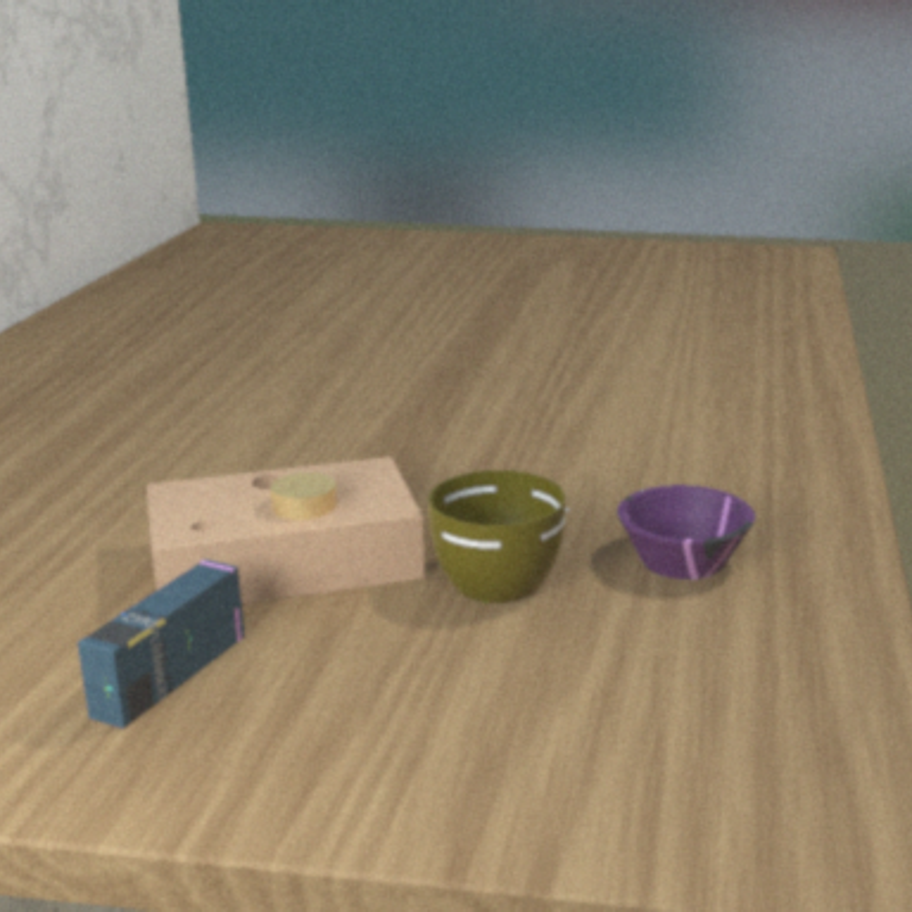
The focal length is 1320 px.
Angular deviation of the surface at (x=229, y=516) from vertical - 90 degrees
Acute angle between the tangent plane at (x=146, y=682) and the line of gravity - 0 degrees
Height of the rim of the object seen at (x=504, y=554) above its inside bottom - 5 centimeters
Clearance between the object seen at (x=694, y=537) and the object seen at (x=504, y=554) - 3 centimeters
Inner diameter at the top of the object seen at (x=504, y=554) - 7 centimeters
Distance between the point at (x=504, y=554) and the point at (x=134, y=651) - 19 centimeters
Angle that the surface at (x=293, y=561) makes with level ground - 90 degrees
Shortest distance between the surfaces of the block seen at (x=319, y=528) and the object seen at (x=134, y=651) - 2 centimeters
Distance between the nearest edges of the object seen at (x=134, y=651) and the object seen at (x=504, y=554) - 10 centimeters
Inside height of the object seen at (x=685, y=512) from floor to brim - 3 centimeters
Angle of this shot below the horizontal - 22 degrees
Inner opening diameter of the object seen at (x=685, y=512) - 7 centimeters
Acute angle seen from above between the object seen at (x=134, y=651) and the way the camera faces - 29 degrees
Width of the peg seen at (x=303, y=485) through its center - 4 centimeters
